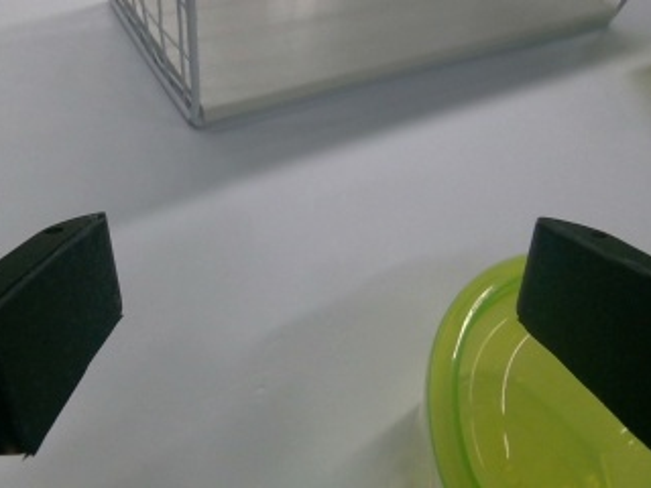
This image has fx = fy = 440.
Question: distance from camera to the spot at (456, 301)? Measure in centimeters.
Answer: The camera is 20.2 centimeters from the spot at (456, 301).

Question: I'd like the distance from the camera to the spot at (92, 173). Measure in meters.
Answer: Depth: 0.210 meters.

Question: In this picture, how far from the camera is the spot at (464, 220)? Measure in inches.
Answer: The camera is 9.4 inches from the spot at (464, 220).

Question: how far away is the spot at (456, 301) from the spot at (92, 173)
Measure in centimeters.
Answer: Around 18.4 centimeters, point to point.

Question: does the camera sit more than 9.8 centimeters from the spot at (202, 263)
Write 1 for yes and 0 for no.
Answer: 1

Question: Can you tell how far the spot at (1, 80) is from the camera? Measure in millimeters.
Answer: Maybe 237 millimeters.

